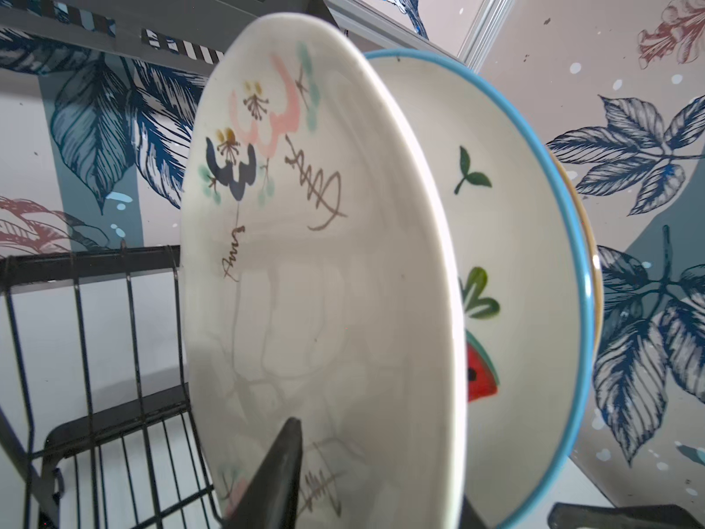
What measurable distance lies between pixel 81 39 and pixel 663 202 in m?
0.69

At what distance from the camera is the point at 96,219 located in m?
0.42

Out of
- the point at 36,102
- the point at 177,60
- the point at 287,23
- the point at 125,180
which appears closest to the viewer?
the point at 287,23

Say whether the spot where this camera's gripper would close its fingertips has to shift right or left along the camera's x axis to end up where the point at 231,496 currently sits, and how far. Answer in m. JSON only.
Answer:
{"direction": "left", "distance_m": 0.059}

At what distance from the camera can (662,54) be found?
412mm

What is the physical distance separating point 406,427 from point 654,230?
58.0cm

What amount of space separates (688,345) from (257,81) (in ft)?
2.11

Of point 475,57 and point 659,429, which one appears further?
point 475,57

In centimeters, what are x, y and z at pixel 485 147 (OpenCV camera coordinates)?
(4.7, -3.9, 10.5)

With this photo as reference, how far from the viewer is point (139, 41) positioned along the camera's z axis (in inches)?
8.63

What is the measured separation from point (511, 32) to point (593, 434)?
71.1 centimetres

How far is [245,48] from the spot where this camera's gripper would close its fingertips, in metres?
0.13

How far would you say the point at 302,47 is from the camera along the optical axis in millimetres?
81

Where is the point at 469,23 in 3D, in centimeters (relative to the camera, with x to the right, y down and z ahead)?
(23.0, -44.4, 57.7)

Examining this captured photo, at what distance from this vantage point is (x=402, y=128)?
0.197ft

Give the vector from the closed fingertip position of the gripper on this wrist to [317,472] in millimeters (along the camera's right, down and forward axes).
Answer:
(-11, 21, 13)

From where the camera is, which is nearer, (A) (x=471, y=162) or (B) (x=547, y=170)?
(B) (x=547, y=170)

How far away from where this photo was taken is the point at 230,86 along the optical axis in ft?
0.40

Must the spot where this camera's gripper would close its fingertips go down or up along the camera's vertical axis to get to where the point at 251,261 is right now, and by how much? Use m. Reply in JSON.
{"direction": "up", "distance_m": 0.050}

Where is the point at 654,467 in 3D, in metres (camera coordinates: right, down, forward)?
(0.490, 0.308, 0.494)

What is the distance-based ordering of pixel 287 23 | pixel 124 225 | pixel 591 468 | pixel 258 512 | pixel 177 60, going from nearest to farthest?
pixel 258 512
pixel 287 23
pixel 177 60
pixel 124 225
pixel 591 468

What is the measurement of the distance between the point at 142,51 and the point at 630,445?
0.82 meters

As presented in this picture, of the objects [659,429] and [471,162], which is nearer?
[471,162]

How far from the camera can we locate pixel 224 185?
15.4cm

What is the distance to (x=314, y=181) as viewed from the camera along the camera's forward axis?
0.10 meters

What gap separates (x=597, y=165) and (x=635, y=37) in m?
0.17

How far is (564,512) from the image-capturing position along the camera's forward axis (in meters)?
0.18
